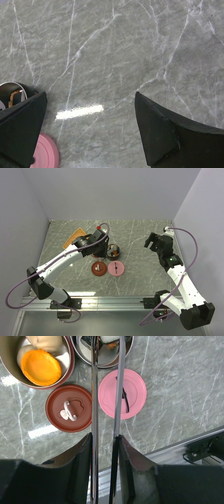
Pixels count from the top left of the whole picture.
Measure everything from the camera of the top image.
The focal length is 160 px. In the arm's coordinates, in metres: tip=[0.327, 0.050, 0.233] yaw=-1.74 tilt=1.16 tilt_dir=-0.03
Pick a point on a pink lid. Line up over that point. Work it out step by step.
Pink lid: at (46, 157)
Where the gripper would land: (124, 110)
Error right in the image ≈ -0.176 m
Error up in the image ≈ -0.105 m
Image right, in the arm's axes = (cos(yaw), sin(yaw)) = (cos(-1.74), sin(-1.74)) = (-0.168, -0.986)
Image up, in the arm's axes = (-sin(yaw), cos(yaw)) = (0.986, -0.168)
Move = error right × image right + error up × image up = -0.176 × (-0.168, -0.986) + (-0.105) × (0.986, -0.168) = (-0.074, 0.191) m
Target = tip + move = (0.327, 0.050) + (-0.074, 0.191) = (0.253, 0.241) m
Distance to move = √((-0.074)² + 0.191²) = 0.205 m
Already lined up (within 0.02 m)? 0.205 ≥ 0.02, so no
